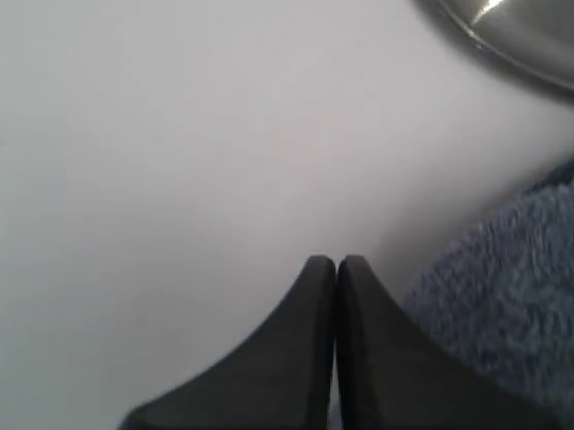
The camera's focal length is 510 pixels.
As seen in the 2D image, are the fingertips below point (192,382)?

no

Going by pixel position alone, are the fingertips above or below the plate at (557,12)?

below

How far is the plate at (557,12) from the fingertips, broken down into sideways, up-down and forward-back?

right: 111 millimetres; up: 61 millimetres; forward: 160 millimetres

